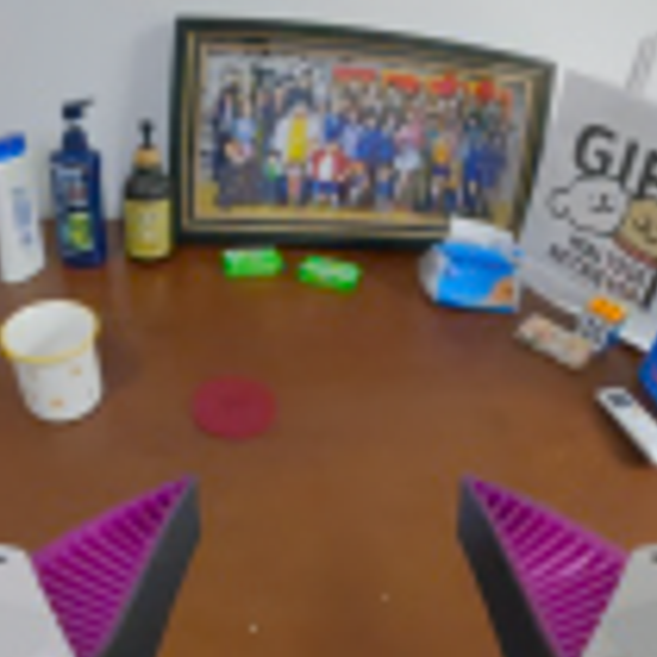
Input: Give me the range from the camera to the round wooden table @ column 322, row 522. Tell me briefly.
Output: I'd say 18.1 inches.
Input: Depth to the cream cup @ column 53, row 359, please. Tell me briefly.
Output: Roughly 17.8 inches from the viewpoint.
Input: the camera and the surface at column 560, row 391 less than 60 inches apart?
Output: yes
Input: Say which is nearer to the lens: the tissue pack @ column 472, row 272 or the surface at column 403, row 447. Tell me briefly.
Output: The surface at column 403, row 447, by the look of it.
Input: How far do you reckon the tissue pack @ column 472, row 272 is from the cream cup @ column 53, row 359? Tell me briefly.
Output: 21.5 inches or so.
Input: How much is the distance from the round wooden table @ column 322, row 522 to the surface at column 172, row 434? Tell me briefly.
Output: Around 6.7 inches.
Input: i need the depth for the surface at column 378, row 222
Tell me briefly.
Output: Approximately 33.7 inches.
